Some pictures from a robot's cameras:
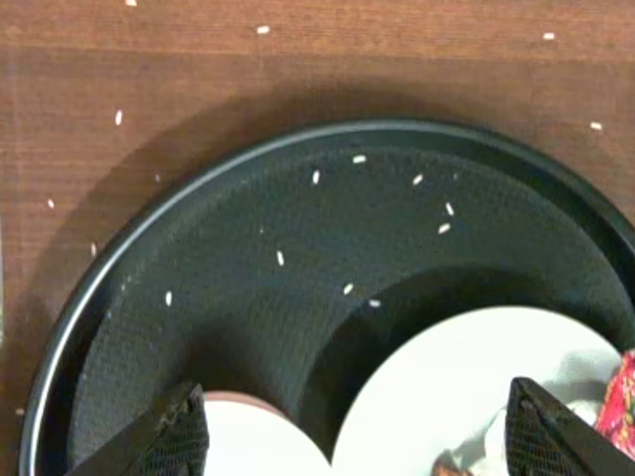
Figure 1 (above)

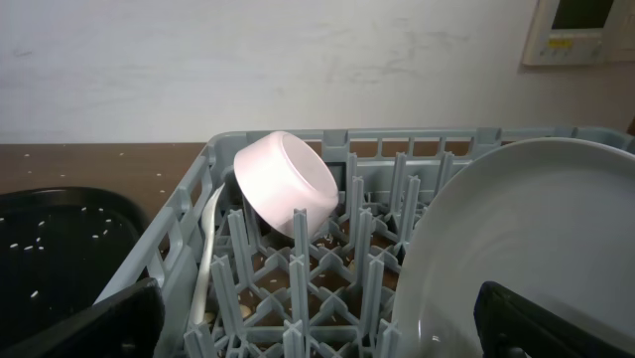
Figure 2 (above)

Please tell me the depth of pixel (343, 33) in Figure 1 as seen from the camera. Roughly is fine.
30cm

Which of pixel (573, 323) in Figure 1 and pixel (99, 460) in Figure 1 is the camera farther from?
Pixel (573, 323) in Figure 1

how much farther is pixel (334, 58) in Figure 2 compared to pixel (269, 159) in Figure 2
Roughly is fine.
25cm

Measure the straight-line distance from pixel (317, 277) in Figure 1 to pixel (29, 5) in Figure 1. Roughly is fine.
20cm

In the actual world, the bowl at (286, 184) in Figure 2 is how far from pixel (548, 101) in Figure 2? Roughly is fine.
56cm

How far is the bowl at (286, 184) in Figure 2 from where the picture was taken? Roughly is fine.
29cm

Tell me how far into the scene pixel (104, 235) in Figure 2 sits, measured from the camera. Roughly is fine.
38cm

